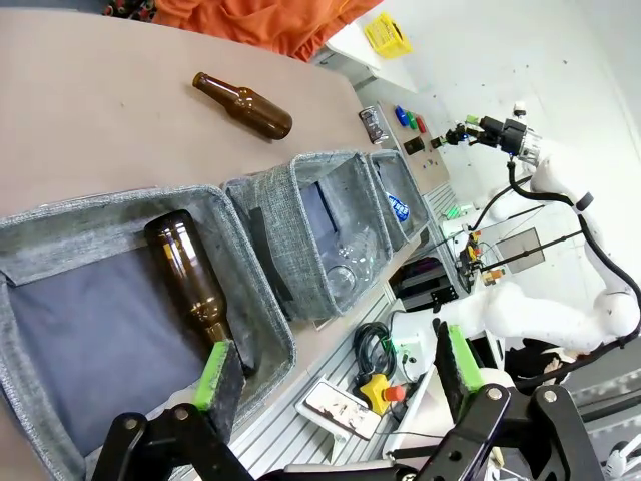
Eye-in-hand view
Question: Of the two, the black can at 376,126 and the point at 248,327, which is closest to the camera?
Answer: The nearer one is the point at 248,327.

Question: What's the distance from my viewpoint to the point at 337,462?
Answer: I'd estimate 68.1 cm.

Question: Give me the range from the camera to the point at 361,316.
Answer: Roughly 94.9 cm.

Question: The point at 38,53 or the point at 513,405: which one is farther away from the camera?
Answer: That would be the point at 38,53.

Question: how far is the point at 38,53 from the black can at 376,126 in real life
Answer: Straight line: 93.3 cm.

